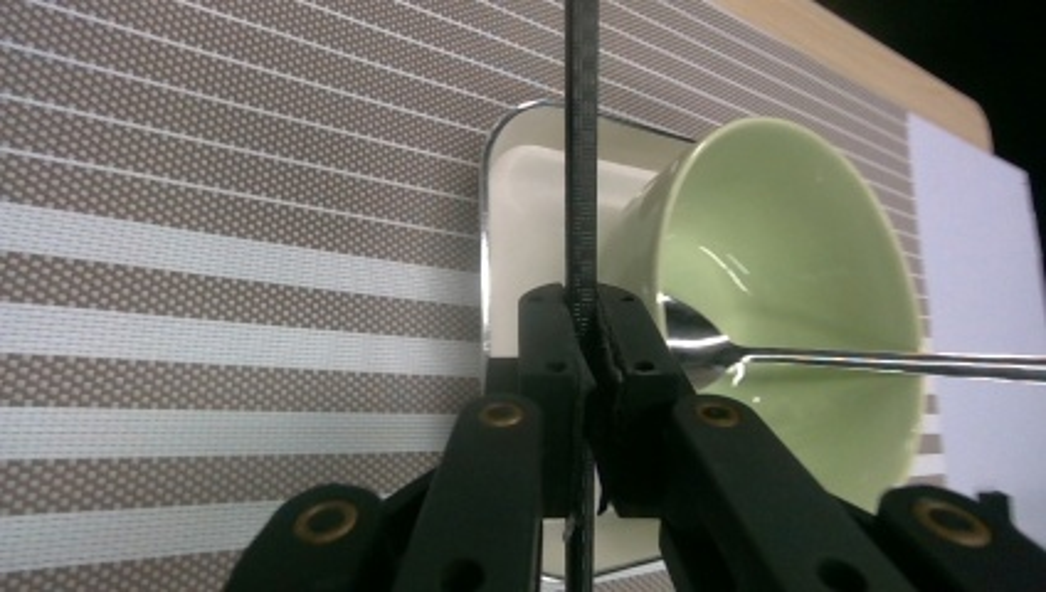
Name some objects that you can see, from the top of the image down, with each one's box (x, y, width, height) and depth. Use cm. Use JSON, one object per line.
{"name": "gray striped placemat", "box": [0, 0, 925, 592], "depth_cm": 14.2}
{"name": "white tray", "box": [481, 104, 212, 471], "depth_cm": 18.9}
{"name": "white paper", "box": [908, 116, 138, 429], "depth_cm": 38.0}
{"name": "light green bowl", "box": [599, 118, 324, 390], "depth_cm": 19.6}
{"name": "silver spoon", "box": [659, 296, 387, 86], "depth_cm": 17.3}

